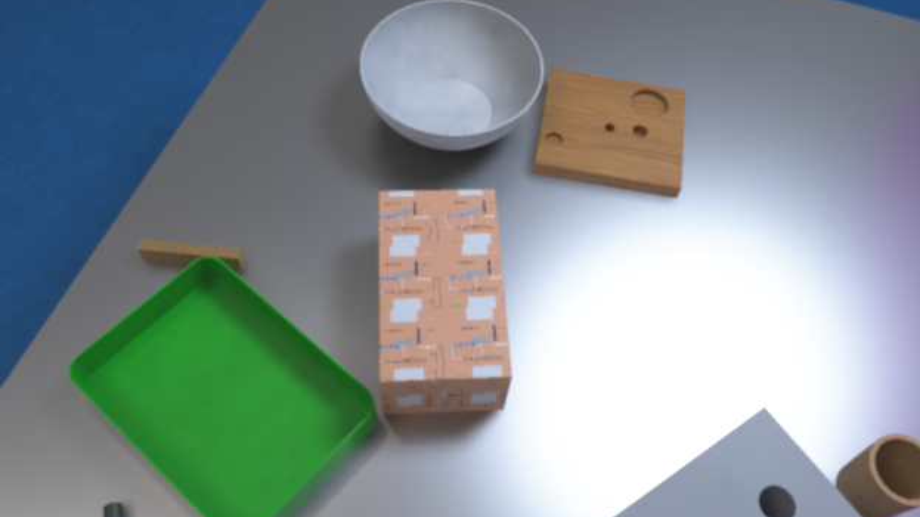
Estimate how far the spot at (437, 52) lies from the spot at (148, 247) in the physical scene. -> 0.338 metres.
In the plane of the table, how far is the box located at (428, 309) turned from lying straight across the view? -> 87°.
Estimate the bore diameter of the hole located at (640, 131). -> 0.015 metres.
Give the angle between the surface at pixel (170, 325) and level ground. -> 0°.
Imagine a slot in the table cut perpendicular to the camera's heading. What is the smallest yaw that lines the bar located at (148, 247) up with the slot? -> 5°.
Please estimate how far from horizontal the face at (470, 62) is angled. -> 46°.
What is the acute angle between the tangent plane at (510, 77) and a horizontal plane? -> 51°.
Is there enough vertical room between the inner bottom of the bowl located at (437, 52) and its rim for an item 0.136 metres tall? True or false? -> False.
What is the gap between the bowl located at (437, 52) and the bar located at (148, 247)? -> 0.171 metres.
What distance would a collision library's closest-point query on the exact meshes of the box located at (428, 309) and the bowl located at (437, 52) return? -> 0.058 metres.
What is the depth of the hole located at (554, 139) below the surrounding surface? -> 0.006 metres.
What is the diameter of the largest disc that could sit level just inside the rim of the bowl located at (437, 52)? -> 0.166 metres.
